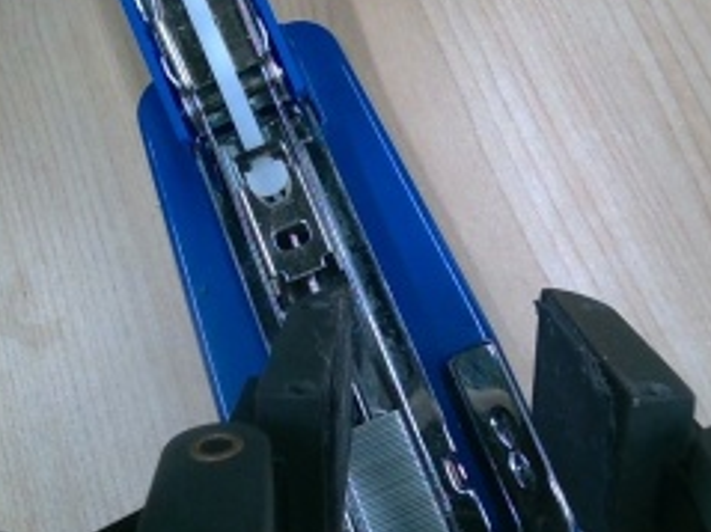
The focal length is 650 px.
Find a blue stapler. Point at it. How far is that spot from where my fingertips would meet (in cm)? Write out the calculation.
Where the fingertips would meet: pixel (445, 349), depth ≈ 11.2 cm
Blue stapler: pixel (296, 215), depth ≈ 11.2 cm
Forward = object depth - fingertip depth = 11.2 - 11.2 = 0.0 cm
Right of the fingertips ≈ -2.6 cm
Down from the fingertips ≈ -2.3 cm
Total distance = sqrt(forward^2 + right^2 + down^2) = sqrt(0.0^2 + (-2.6)^2 + (-2.3)^2) = 3.5 cm
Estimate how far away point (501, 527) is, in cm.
11.1
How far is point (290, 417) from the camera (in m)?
0.072
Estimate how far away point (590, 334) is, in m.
0.081
